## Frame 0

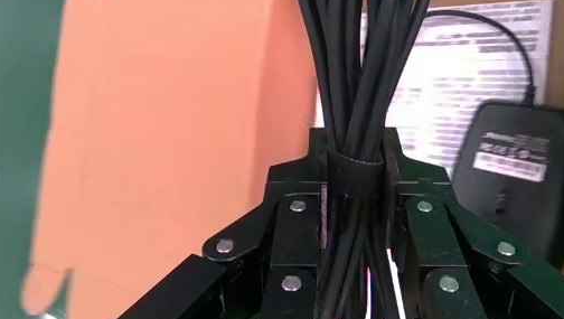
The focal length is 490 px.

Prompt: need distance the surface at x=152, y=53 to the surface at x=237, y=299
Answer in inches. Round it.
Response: Approximately 12 in.

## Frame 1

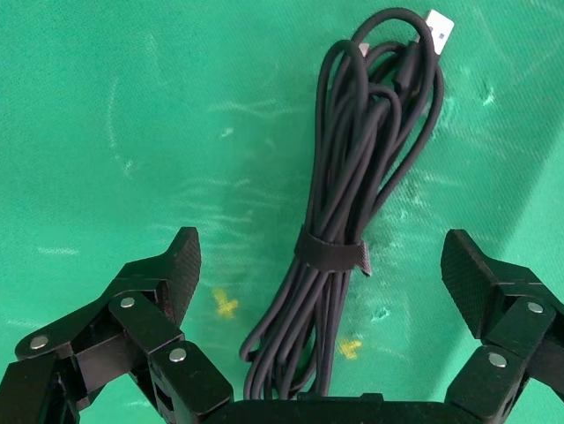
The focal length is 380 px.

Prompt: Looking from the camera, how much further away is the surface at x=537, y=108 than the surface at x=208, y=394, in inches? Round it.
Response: About 3 in further away.

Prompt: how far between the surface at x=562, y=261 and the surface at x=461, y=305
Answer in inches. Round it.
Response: Approximately 3 in.

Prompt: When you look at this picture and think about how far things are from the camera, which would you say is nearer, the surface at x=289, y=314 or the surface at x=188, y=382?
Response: The surface at x=188, y=382 is closer to the camera.

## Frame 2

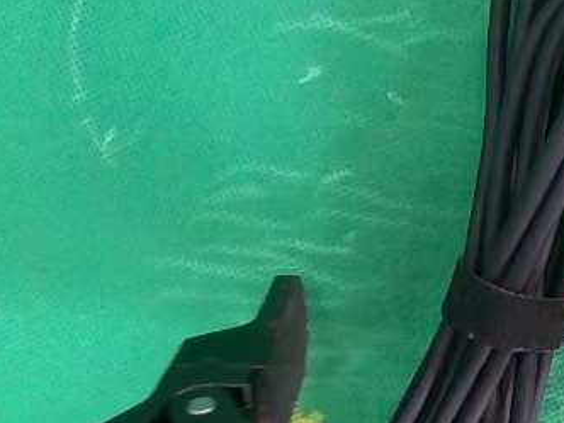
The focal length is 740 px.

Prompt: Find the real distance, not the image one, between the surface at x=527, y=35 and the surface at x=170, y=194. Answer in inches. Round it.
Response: Close to 3 in.

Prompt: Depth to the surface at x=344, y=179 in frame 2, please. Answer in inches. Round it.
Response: Close to 7 in.

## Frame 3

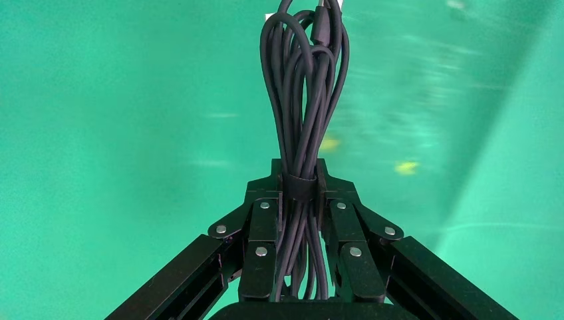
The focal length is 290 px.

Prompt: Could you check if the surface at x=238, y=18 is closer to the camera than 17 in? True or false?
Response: True

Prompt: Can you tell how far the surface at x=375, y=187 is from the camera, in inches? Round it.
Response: I'd say 9 in.

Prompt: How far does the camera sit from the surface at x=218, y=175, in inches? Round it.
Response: It's roughly 9 in from the lens.

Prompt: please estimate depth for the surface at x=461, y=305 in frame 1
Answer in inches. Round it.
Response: Depth: 5 in.

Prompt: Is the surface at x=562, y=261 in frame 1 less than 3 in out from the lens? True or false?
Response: False

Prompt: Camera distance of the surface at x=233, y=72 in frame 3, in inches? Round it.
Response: 8 in or so.

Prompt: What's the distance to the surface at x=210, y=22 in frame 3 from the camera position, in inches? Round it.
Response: Roughly 8 in from the viewpoint.

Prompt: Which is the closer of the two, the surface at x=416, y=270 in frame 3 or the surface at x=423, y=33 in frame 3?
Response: The surface at x=416, y=270 in frame 3, by the look of it.

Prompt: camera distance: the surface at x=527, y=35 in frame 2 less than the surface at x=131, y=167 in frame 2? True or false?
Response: True

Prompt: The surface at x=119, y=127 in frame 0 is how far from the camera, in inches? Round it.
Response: That's 15 in.

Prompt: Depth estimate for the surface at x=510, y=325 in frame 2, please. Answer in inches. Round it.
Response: The surface at x=510, y=325 in frame 2 sits about 6 in away.

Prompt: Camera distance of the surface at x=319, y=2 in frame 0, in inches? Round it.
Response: Depth: 5 in.

